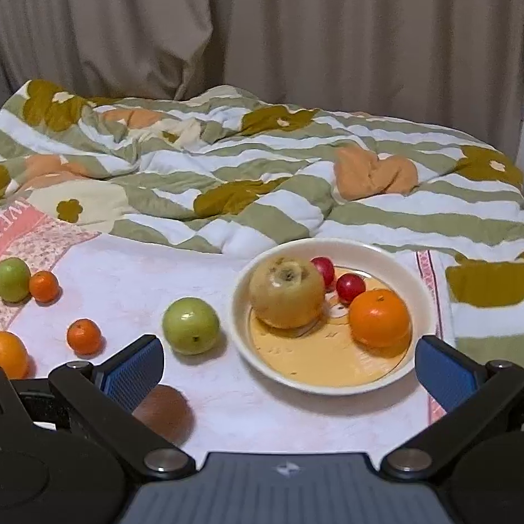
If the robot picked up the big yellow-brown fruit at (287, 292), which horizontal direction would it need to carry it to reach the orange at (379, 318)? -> right
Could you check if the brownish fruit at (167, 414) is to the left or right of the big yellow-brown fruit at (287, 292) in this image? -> left
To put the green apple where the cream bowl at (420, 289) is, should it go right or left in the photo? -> right
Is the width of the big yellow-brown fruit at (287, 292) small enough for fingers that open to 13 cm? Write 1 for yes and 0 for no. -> 1
